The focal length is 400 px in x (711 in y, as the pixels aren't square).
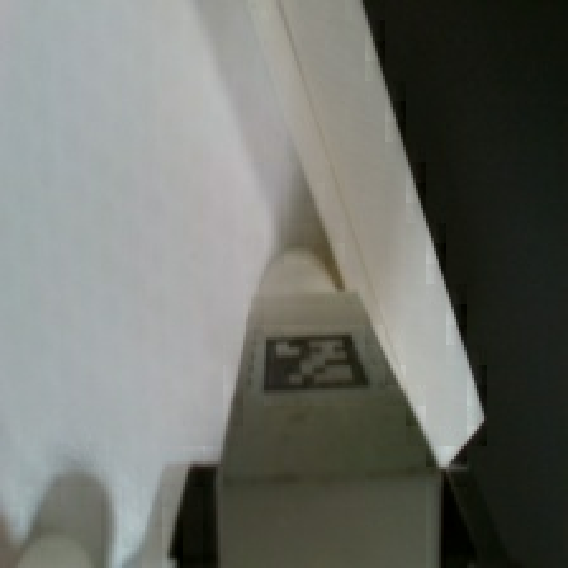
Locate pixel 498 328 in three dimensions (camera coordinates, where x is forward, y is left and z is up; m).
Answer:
(0.162, -0.085, -0.011)

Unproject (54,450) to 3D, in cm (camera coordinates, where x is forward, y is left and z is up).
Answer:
(15.0, 8.7, -3.6)

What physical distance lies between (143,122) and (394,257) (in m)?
0.087

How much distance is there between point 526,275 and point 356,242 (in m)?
0.083

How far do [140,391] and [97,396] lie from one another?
0.051ft

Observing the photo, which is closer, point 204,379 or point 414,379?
point 414,379

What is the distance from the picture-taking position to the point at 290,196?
5.69 inches

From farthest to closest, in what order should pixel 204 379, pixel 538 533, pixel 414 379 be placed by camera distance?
pixel 538 533 > pixel 204 379 > pixel 414 379

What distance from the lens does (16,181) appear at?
0.447ft

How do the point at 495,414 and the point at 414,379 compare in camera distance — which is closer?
the point at 414,379

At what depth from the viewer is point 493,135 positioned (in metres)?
0.152

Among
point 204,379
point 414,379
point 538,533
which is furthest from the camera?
point 538,533

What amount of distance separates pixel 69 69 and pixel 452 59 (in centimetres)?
13.3

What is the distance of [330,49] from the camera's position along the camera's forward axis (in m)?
0.115

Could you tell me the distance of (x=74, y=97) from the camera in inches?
5.28

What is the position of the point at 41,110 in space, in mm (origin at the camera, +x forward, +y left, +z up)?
(134, 82, 32)

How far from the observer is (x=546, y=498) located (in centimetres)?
17.5

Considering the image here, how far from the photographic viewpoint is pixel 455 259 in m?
0.157

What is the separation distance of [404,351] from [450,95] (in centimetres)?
5.9

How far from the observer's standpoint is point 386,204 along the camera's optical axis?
0.400 ft

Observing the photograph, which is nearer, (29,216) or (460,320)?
(29,216)

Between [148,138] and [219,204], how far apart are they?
0.027 meters

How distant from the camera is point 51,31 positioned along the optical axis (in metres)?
0.131
